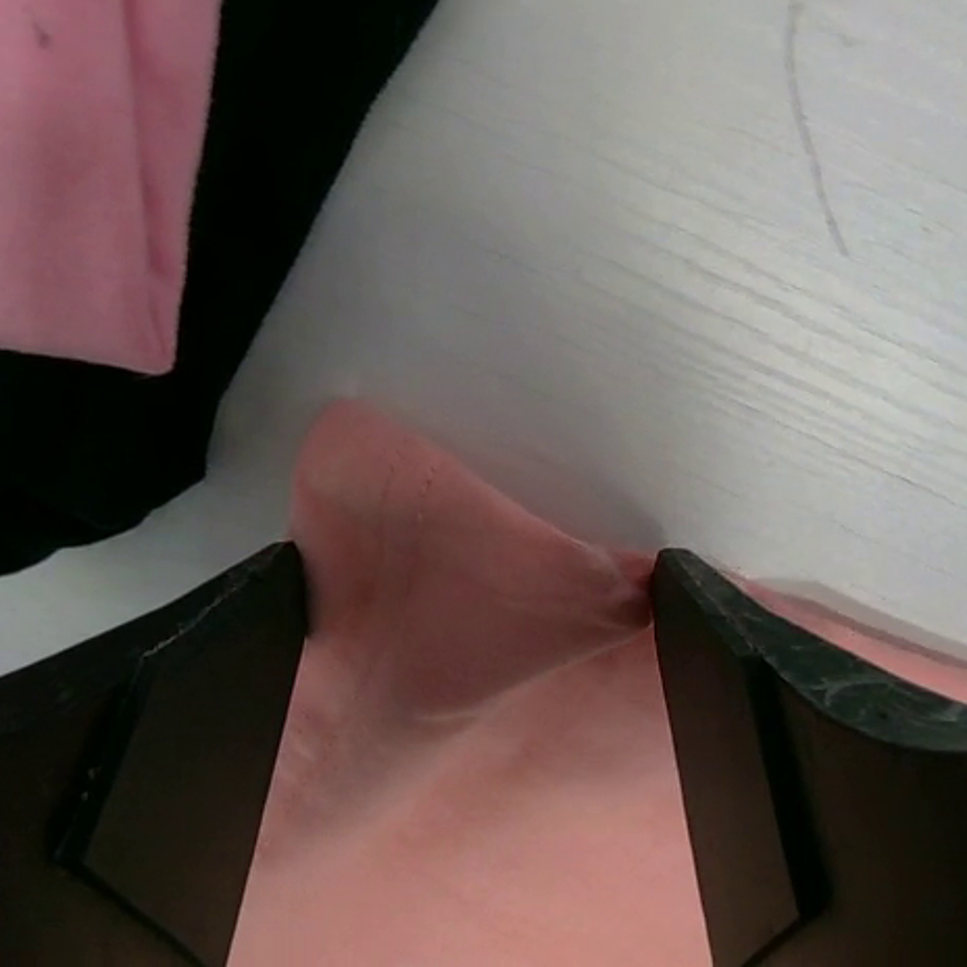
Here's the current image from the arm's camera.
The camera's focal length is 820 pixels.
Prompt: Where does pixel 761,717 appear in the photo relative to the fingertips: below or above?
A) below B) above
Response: A

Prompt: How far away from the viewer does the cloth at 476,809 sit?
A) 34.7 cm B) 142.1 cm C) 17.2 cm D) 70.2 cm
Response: C

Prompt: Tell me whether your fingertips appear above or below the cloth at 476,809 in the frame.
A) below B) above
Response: B

